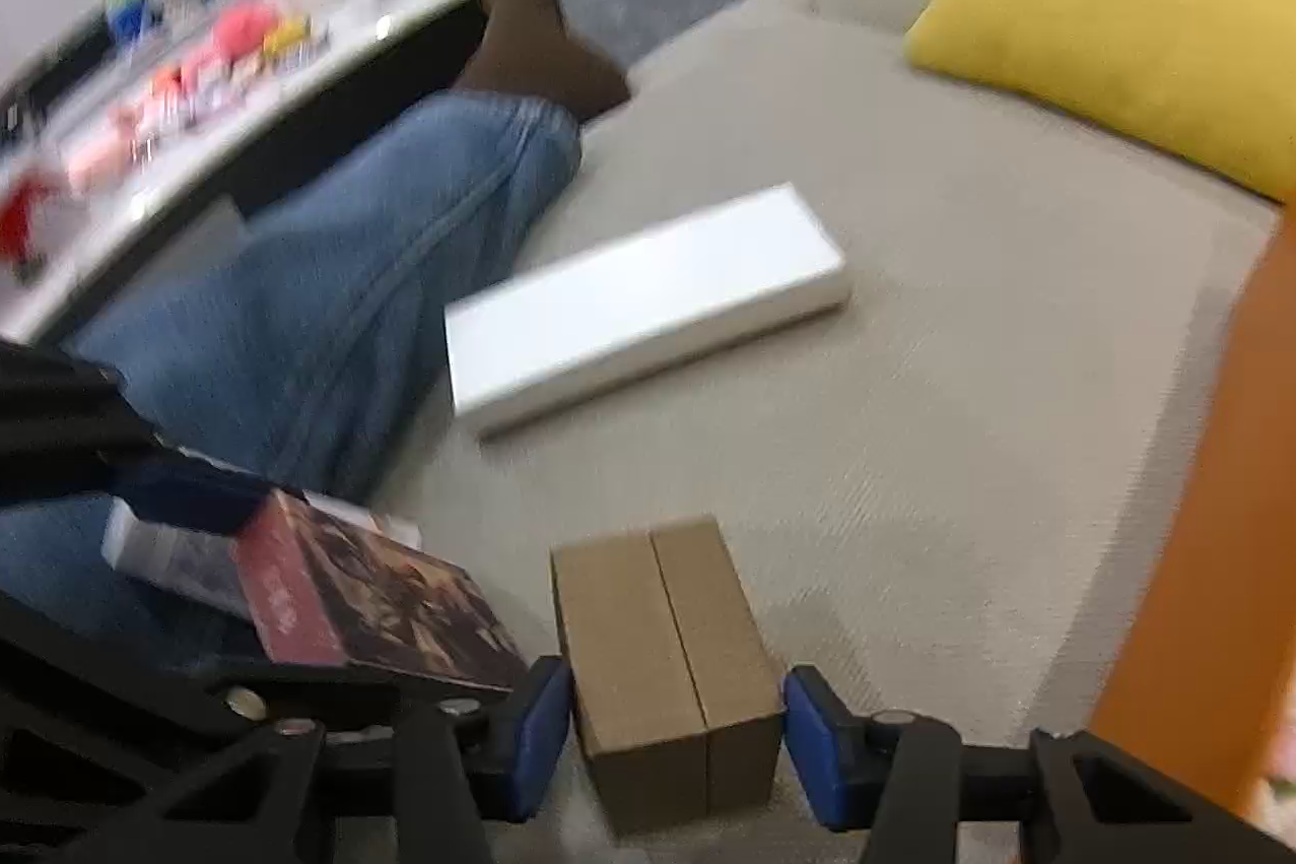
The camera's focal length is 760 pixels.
Query: To pick up the brown cube box at (661, 638), how wide is it across? [cm]
Result: 3.4 centimetres
Query: What is the longest measurement of the white box at (705, 280)? [cm]
Result: 14.8 centimetres
Query: Whats the length of the brown cube box at (661, 638)
[cm]
Result: 5.9 centimetres
Query: Along the viewing direction, how far away is the brown cube box at (661, 638)? [cm]
Result: 13.6 centimetres
